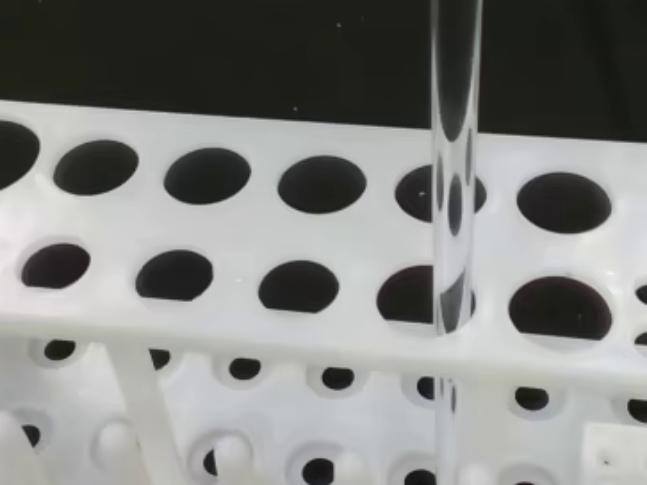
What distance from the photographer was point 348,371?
332 mm

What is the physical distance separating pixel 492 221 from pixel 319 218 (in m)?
0.040

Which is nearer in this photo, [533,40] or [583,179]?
[583,179]

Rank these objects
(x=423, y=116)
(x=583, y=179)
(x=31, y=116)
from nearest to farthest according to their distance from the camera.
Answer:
(x=583, y=179) < (x=31, y=116) < (x=423, y=116)

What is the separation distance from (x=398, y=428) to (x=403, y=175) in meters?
0.086

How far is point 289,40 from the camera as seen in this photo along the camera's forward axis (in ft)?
1.446

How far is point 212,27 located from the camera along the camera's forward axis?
1.472 feet

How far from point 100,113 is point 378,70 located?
6.52 inches

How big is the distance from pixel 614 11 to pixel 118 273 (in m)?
0.274

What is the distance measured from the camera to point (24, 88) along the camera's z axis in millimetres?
430

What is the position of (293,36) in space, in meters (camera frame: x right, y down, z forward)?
(-0.012, -0.084, 0.443)

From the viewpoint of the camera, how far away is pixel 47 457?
31.4cm

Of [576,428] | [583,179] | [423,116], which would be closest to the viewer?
[583,179]

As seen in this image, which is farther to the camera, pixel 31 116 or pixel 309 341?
pixel 31 116

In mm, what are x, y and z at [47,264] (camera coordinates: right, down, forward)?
(-66, 5, 262)

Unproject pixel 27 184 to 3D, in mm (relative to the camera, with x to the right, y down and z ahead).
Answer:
(-73, -14, 267)

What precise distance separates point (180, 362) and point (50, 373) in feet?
0.130

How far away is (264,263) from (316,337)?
25 mm

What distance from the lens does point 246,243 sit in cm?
25.1

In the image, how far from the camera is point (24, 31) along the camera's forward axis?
453mm

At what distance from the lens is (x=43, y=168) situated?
0.271m

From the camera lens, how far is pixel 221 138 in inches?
10.88

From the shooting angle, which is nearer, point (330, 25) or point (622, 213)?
point (622, 213)
